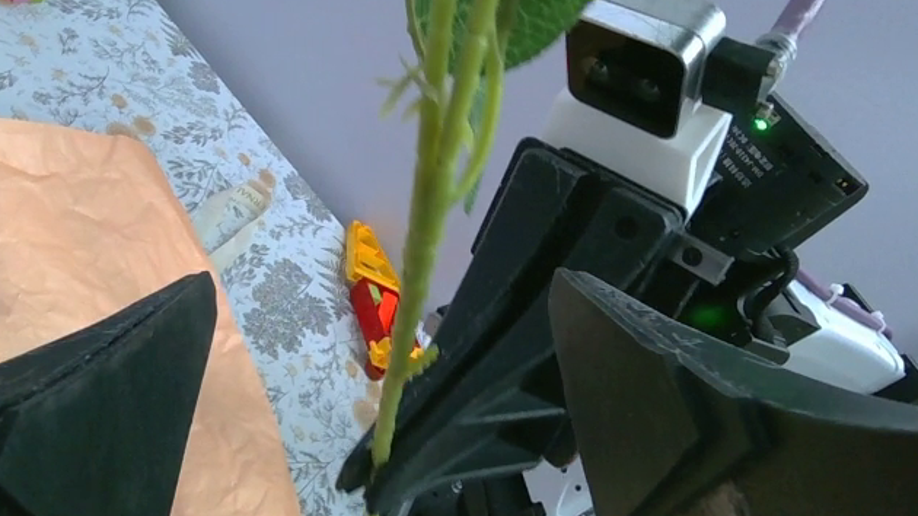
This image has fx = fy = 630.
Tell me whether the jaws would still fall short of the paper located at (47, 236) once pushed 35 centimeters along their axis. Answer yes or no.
no
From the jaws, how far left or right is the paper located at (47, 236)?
left by 10.6 inches
